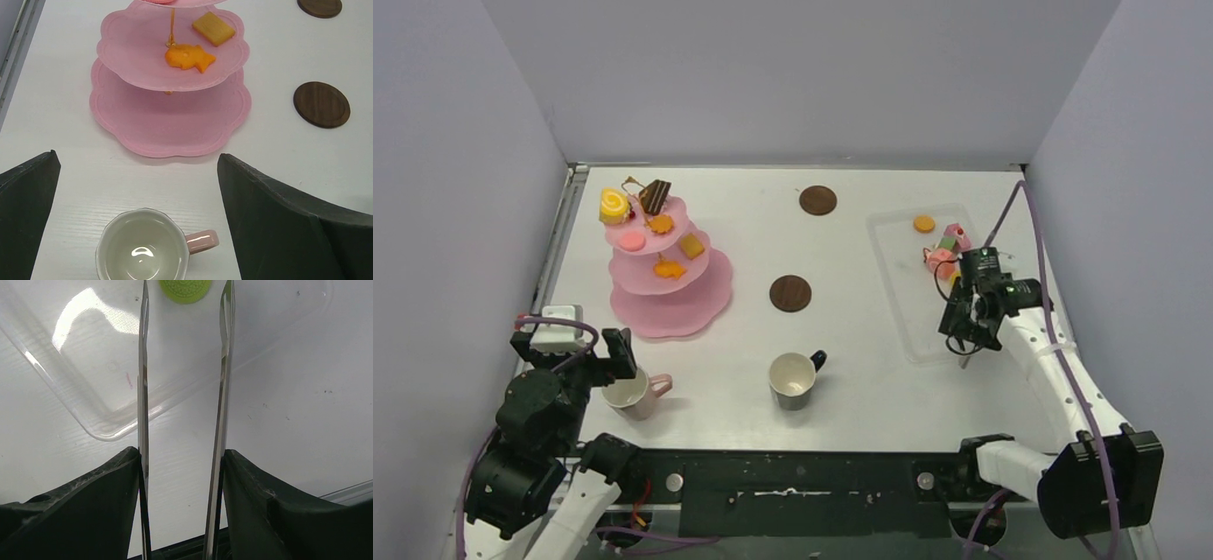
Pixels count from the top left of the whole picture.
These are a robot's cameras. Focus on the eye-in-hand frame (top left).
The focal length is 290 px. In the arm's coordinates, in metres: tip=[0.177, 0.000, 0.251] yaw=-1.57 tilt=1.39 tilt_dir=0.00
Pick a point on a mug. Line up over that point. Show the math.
Mug: pixel (145, 253)
Spot straight below the gripper: (144, 214)
Gap right in the picture: about 0.001 m
Gap up in the picture: about -0.032 m
Picture right, in the arm's axes = (cos(yaw), sin(yaw)) = (cos(-1.57), sin(-1.57)) = (0.001, -1.000)
Picture up, in the arm's axes = (-sin(yaw), cos(yaw)) = (1.000, 0.001)
Move = gap right * picture right + gap up * picture up = 0.001 * (0.001, -1.000) + (-0.032) * (1.000, 0.001) = (-0.032, -0.001) m
Goal = tip + move = (0.177, 0.000) + (-0.032, -0.001) = (0.145, -0.001) m
Distance to move = sqrt((-0.032)^2 + (-0.001)^2) = 0.032 m
Already lined up (within 0.02 m)? 0.032 >= 0.02, so no
